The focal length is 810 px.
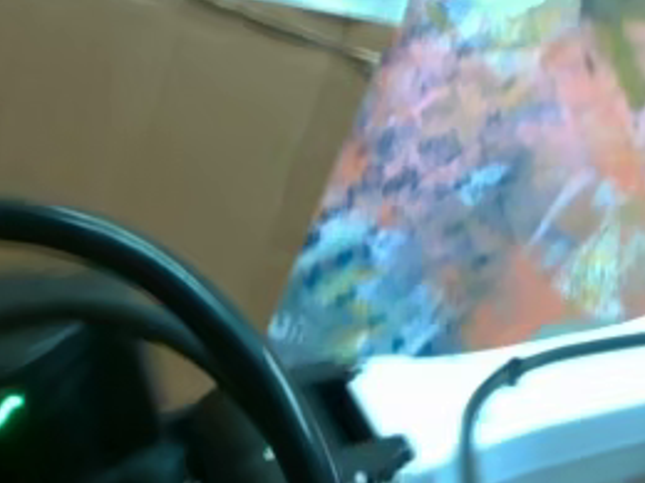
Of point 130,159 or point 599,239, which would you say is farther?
point 599,239

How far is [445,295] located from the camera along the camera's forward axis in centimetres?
98.3

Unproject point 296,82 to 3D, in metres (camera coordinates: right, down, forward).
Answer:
(-0.026, -0.160, 0.819)

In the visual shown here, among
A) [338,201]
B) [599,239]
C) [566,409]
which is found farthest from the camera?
[599,239]

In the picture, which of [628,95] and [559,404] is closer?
[559,404]

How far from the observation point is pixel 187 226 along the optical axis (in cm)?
84.9

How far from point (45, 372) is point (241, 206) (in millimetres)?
636

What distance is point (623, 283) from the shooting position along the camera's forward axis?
1052 millimetres

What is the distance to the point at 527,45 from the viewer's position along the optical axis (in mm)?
881

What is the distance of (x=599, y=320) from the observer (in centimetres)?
106.7

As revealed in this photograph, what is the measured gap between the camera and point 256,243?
87.8cm

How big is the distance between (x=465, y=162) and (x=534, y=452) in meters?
0.640

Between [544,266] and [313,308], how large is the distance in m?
0.300

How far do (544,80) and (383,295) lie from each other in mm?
309

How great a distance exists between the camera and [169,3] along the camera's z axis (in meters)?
0.757

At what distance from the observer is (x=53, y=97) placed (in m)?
0.762

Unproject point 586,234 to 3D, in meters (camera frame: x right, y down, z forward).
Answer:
(0.332, -0.009, 1.004)

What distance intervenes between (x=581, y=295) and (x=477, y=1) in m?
0.416

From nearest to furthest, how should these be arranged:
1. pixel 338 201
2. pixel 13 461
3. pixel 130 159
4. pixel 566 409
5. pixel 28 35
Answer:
pixel 13 461
pixel 566 409
pixel 28 35
pixel 130 159
pixel 338 201

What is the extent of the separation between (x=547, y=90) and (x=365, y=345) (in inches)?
14.46

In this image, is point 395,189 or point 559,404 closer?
point 559,404

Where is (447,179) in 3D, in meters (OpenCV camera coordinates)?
(0.144, -0.071, 0.922)

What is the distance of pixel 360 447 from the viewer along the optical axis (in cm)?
27.5
